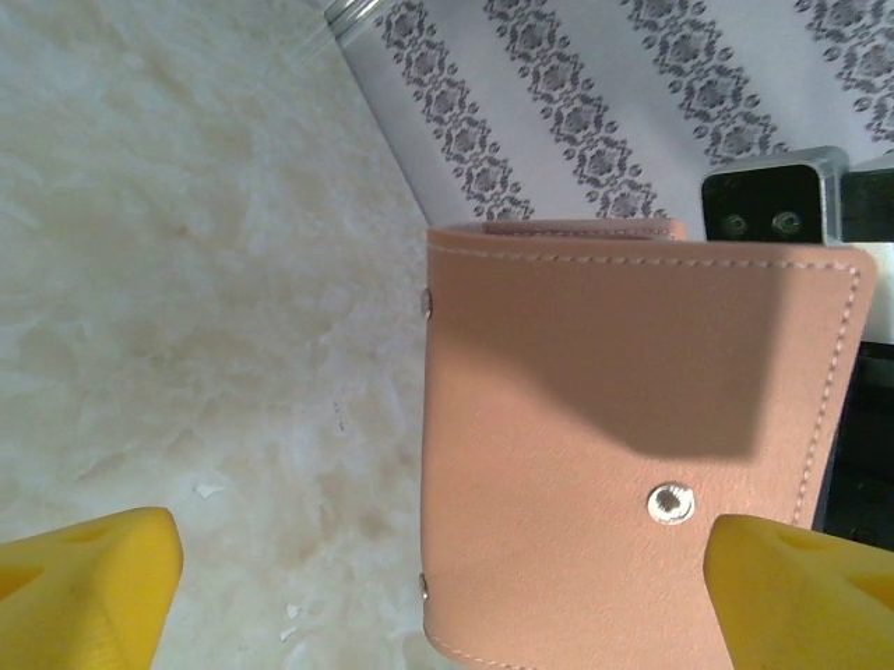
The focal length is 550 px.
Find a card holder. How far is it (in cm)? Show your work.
Location: (629, 391)
Edge pixels: (423, 441), (827, 452)
Apparent size = √((827 − 423)² + (452 − 441)²) = 404 px
Physical size ≈ 7.8 cm
Distance = focal length × physical size ÷ apparent size = 550 × 7.8 ÷ 404 = 10.6 cm
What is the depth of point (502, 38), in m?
0.689
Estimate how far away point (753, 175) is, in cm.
19.1
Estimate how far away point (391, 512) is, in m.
0.363
